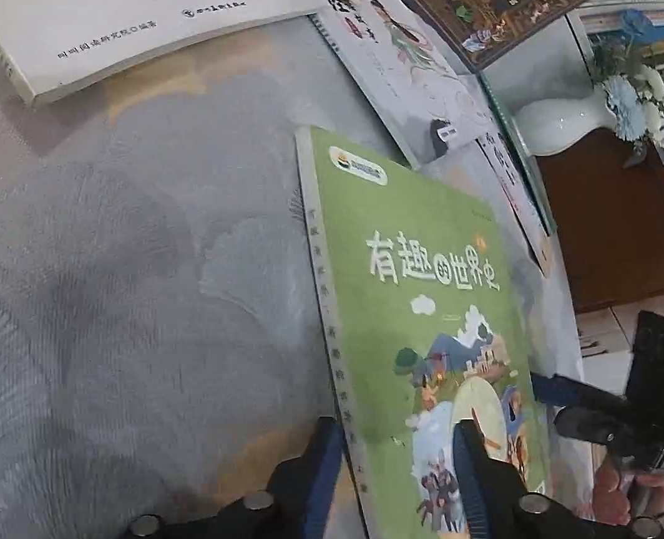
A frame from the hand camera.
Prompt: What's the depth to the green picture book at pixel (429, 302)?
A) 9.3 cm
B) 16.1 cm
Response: B

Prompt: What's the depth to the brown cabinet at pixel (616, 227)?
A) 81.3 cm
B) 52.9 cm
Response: B

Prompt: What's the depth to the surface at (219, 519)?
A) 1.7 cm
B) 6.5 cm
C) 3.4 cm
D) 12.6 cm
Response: B

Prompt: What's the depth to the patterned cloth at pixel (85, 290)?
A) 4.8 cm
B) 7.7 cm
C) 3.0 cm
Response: B

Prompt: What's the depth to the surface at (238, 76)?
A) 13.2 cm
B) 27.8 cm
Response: A

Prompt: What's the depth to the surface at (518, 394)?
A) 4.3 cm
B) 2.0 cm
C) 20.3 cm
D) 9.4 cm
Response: C

